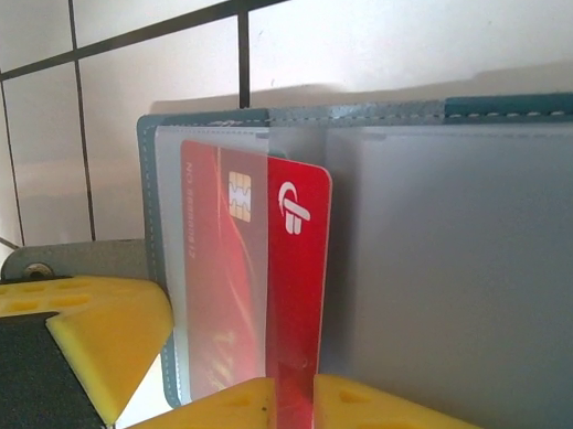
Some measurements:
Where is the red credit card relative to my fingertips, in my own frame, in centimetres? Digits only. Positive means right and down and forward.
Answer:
(0.0, -2.8, 1.3)
